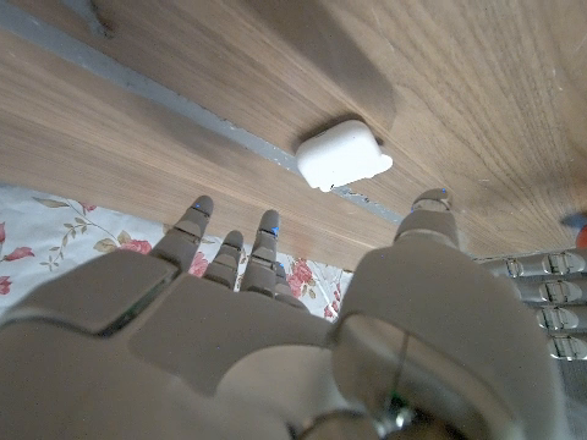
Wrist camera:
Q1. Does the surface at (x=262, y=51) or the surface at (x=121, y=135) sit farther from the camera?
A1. the surface at (x=121, y=135)

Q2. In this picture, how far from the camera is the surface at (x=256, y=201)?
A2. approximately 317 mm

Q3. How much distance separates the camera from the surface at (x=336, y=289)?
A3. approximately 654 mm

